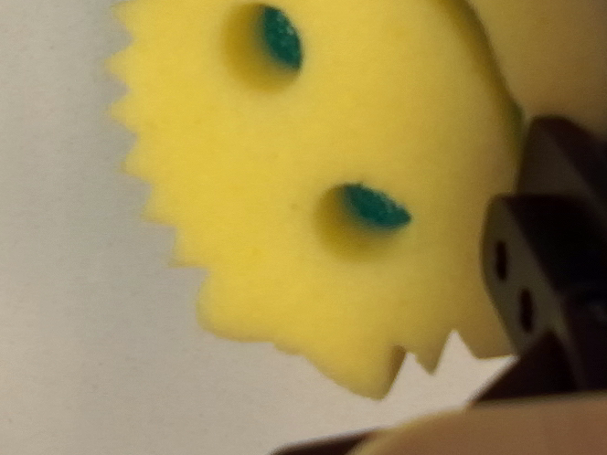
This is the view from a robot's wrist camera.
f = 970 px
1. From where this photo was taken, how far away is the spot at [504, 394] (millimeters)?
The spot at [504, 394] sits about 110 millimeters away.
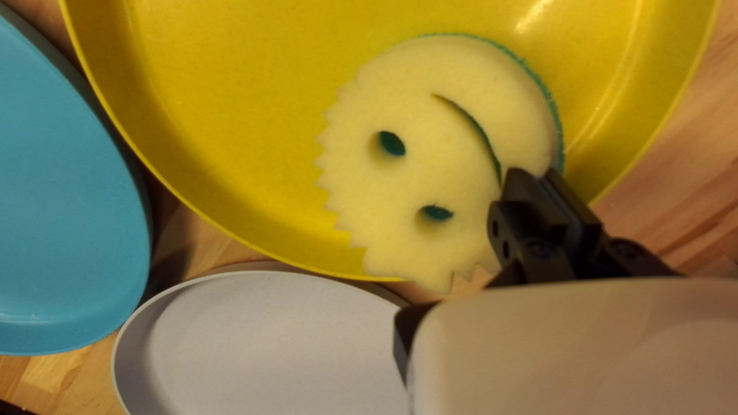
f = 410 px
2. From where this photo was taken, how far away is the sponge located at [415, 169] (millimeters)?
The sponge located at [415, 169] sits about 163 millimeters away.
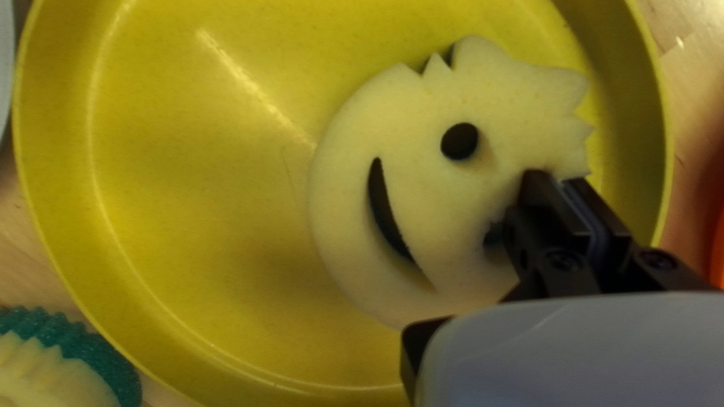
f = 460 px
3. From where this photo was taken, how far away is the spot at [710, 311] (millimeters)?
The spot at [710, 311] sits about 75 millimeters away.
